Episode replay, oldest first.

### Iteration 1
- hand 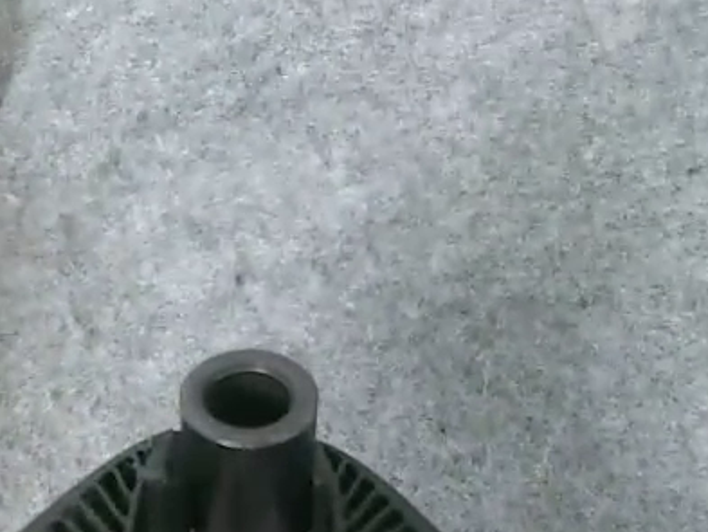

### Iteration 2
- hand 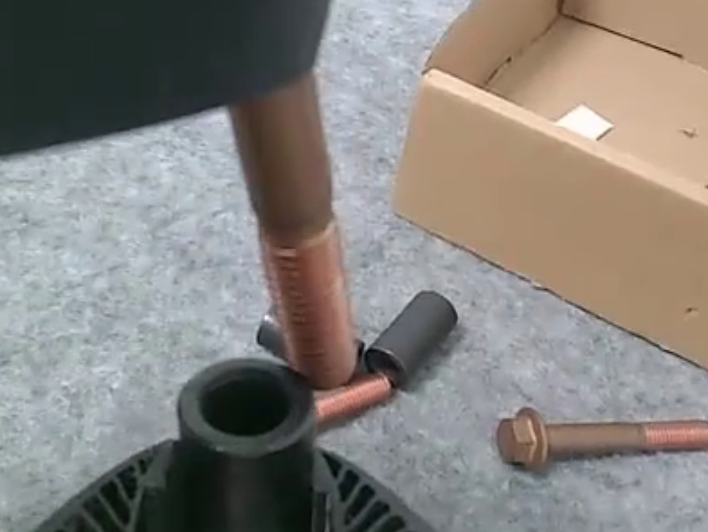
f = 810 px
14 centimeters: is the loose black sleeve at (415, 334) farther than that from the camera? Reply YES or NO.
YES.
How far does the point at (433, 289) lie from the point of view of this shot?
31.6 centimeters.
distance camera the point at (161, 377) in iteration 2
27.4 centimeters.
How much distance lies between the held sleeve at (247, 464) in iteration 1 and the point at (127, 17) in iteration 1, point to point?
26.5 centimeters.
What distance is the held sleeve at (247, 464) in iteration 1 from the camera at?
10.6 centimeters.
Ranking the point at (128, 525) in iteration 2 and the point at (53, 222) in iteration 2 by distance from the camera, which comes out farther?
The point at (53, 222) in iteration 2.
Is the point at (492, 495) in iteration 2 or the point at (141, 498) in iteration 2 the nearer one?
The point at (141, 498) in iteration 2.
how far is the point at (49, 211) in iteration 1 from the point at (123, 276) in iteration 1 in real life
4.2 centimeters.
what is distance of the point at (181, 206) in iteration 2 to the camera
32.7 centimeters.
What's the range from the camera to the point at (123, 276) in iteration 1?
27.5 centimeters.
